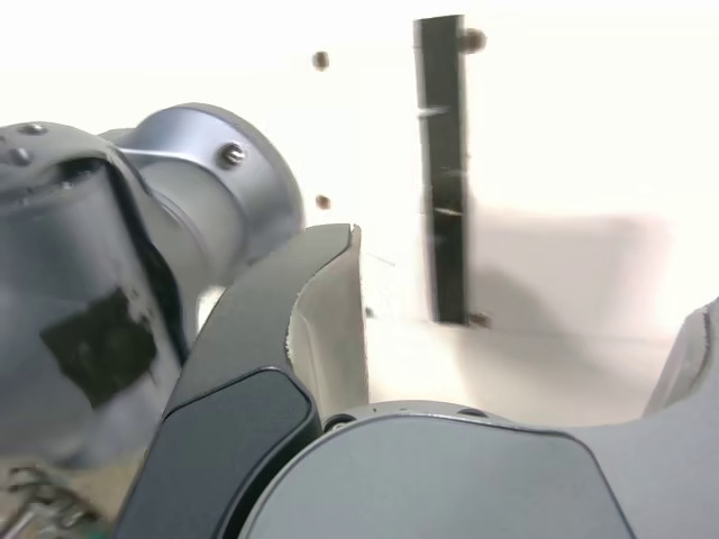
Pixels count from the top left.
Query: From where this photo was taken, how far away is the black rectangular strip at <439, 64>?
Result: 17.7 cm.
